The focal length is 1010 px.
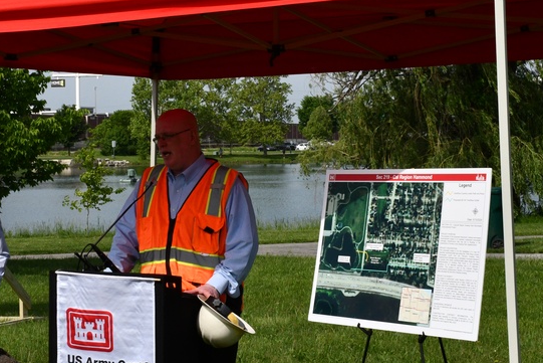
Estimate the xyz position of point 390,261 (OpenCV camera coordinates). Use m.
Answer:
(0.55, 0.37, 4.67)

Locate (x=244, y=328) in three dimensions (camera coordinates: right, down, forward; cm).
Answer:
(-12, 62, 430)

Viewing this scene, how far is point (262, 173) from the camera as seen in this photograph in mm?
61082

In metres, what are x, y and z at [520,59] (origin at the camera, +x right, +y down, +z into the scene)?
(1.68, -0.82, 6.92)

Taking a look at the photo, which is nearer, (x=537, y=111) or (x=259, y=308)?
(x=259, y=308)

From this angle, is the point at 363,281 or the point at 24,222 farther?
the point at 24,222

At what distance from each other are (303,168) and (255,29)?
17.4 metres

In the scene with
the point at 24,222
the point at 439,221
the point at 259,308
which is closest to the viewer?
the point at 439,221

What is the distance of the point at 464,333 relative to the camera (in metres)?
4.32

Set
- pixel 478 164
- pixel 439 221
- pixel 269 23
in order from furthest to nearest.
1. pixel 478 164
2. pixel 269 23
3. pixel 439 221

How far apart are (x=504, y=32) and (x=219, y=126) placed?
47.2m

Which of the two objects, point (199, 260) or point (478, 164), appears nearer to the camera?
point (199, 260)

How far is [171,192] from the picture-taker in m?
4.90

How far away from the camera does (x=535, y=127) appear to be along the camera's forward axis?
72.0ft

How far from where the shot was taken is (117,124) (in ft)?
194

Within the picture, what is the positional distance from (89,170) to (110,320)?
16.5m

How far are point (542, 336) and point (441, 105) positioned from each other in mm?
12363

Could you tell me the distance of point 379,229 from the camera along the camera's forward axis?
4.74m

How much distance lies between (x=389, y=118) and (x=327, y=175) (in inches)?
676

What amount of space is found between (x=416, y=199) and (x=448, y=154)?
16598 millimetres

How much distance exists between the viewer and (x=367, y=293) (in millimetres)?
4711

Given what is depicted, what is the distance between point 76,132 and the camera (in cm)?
1773

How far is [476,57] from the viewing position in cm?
673
